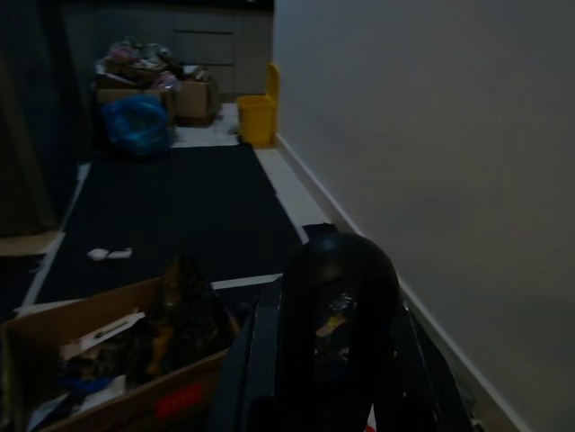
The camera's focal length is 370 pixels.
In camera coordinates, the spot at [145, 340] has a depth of 844 millimetres.
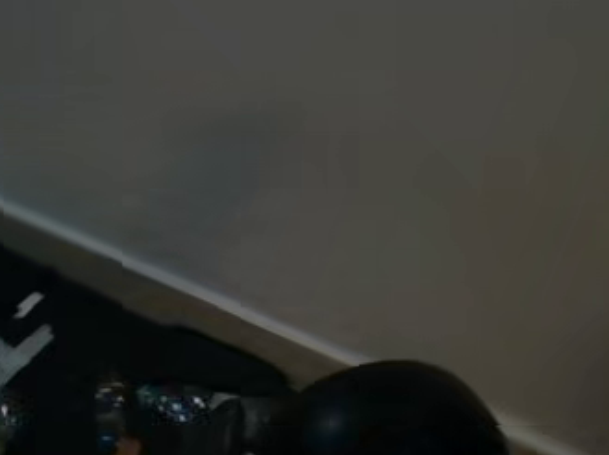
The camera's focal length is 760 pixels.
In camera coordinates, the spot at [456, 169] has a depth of 691 millimetres.
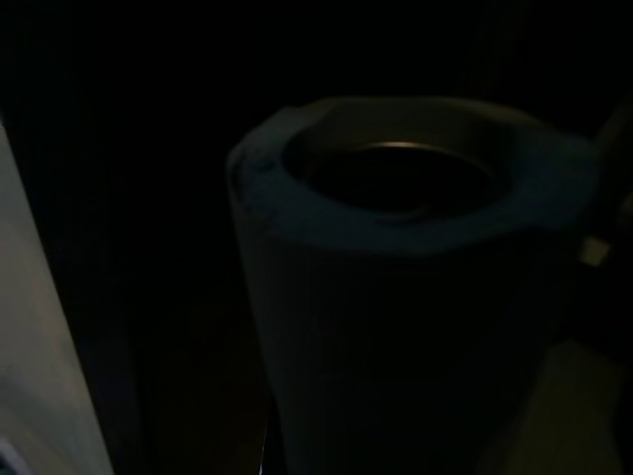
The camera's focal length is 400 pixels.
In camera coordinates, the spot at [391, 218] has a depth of 55 millimetres.
